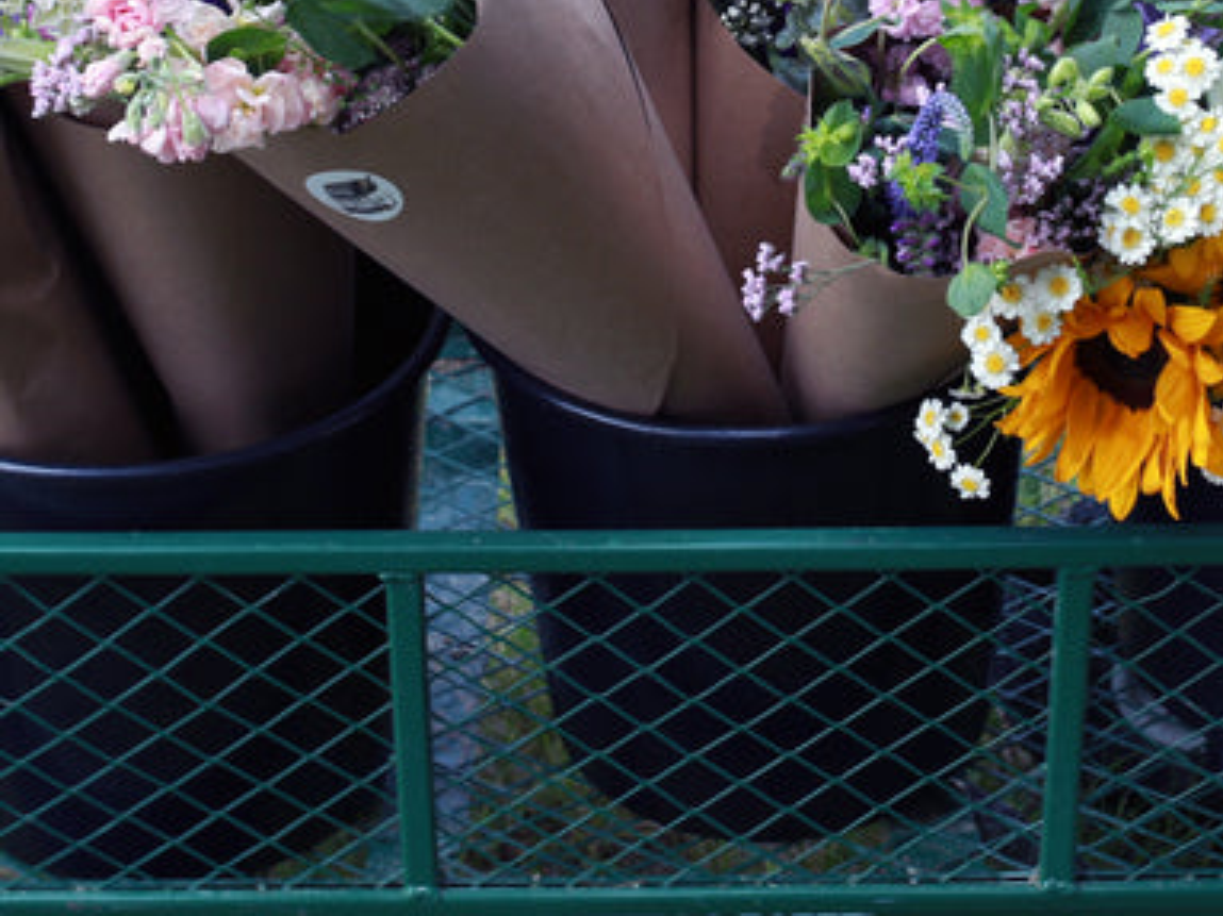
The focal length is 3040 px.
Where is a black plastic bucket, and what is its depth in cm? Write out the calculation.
Location: (752, 643)
Edges: (483, 349), (969, 758)
Span in the image = sqrt((969 - 483)^2 + (758 - 349)^2) = 635 px
Actual span ≈ 34.3 cm
Distance = focal length * actual span / span in the image = 3040 * 34.3 / 635 = 164.2 cm
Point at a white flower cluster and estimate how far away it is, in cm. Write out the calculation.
Location: (1179, 157)
Edges: (1147, 260), (1186, 20)
Span in the image = sqrt((1186 - 1147)^2 + (260 - 20)^2) = 243 px
Actual span ≈ 11.2 cm
Distance = focal length * actual span / span in the image = 3040 * 11.2 / 243 = 140.1 cm
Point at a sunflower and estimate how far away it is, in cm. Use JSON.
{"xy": [1128, 394], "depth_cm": 151.7}
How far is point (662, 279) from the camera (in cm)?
153.6
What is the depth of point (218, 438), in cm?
167.4
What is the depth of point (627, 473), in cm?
159.9
